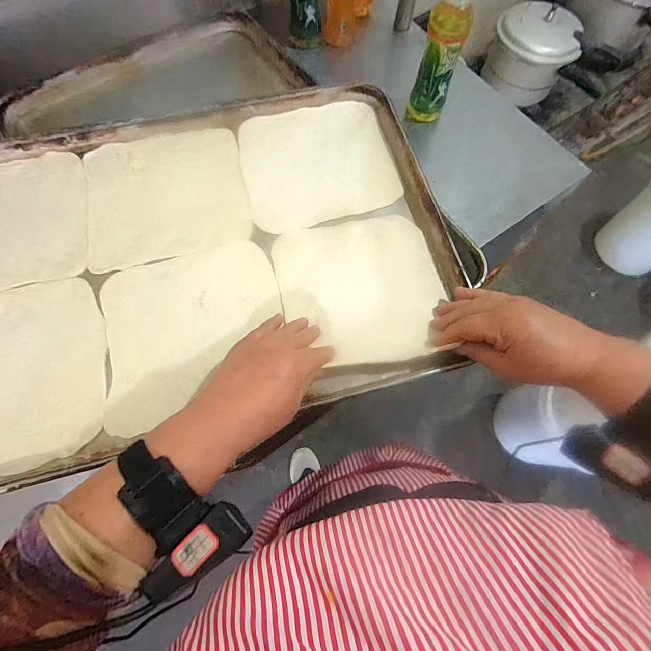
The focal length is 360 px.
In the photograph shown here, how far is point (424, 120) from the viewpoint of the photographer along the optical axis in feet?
2.431

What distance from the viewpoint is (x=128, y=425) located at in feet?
1.143

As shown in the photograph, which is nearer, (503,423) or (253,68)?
(253,68)

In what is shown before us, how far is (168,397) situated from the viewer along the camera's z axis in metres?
0.356

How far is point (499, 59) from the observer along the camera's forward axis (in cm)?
125.6

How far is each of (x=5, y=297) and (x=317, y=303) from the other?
33.6 cm

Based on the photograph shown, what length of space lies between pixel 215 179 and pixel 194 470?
351 mm

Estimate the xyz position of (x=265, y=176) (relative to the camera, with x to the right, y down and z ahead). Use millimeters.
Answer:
(-76, -187, 450)

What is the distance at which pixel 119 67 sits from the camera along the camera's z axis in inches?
21.67

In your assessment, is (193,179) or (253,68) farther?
(253,68)

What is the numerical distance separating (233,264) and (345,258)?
12.9 cm

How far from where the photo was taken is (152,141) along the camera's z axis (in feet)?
1.532

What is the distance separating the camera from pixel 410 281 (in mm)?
410

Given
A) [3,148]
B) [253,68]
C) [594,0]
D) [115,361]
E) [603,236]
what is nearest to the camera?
[115,361]

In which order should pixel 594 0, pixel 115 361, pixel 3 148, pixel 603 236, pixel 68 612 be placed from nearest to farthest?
pixel 68 612
pixel 115 361
pixel 3 148
pixel 594 0
pixel 603 236

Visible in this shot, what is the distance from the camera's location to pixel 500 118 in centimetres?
71.9

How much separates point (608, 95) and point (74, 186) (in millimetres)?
1851

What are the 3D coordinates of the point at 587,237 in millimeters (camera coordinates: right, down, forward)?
(1247, -421, 1703)

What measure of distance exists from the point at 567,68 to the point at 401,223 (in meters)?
1.358

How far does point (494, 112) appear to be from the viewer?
2.355 feet

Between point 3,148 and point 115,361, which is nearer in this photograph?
point 115,361

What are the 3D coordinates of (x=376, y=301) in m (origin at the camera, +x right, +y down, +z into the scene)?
(0.058, -0.027, 0.404)

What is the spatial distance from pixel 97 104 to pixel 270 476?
1.091 m
